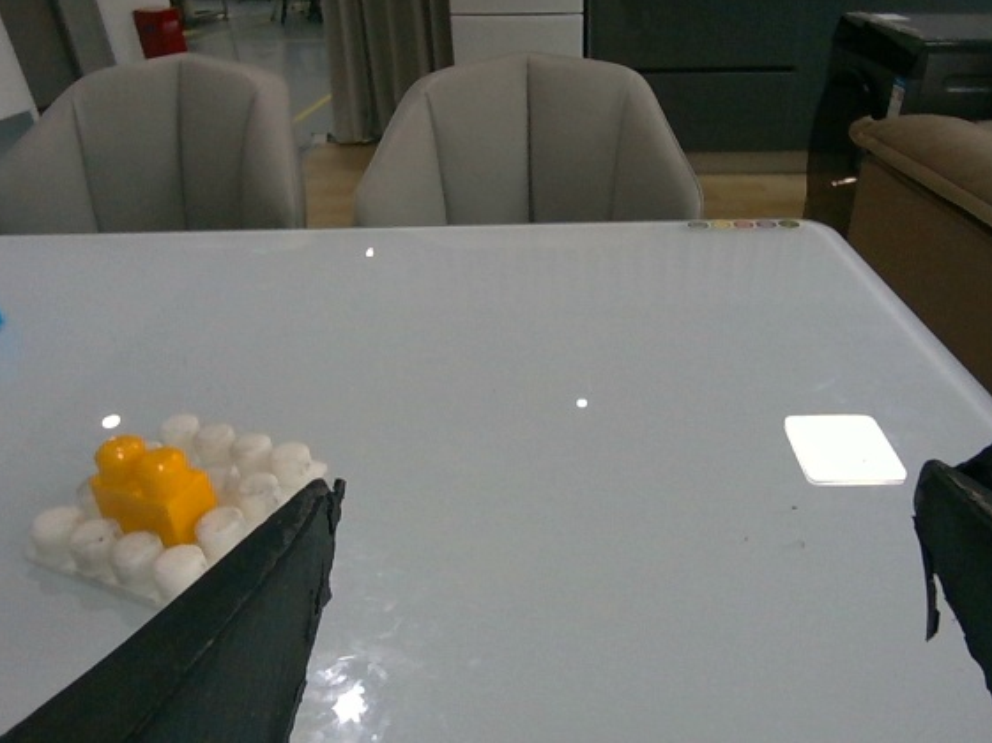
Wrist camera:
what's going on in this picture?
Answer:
a gripper's two dark fingers are over a shiny pale table with an orange toy block on a white studded base, a white square to the right and grey chairs behind.
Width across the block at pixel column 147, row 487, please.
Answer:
6.6 cm
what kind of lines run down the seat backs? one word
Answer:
seams
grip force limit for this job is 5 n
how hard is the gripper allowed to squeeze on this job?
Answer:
the grip force limit is 5 n.
